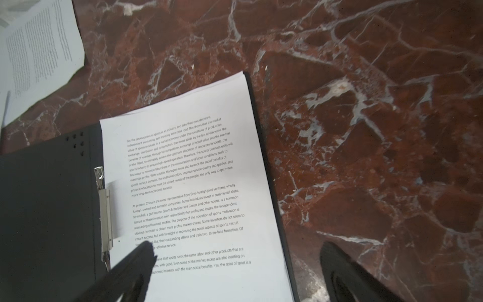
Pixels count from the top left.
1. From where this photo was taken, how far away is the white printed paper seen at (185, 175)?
about 214 millimetres
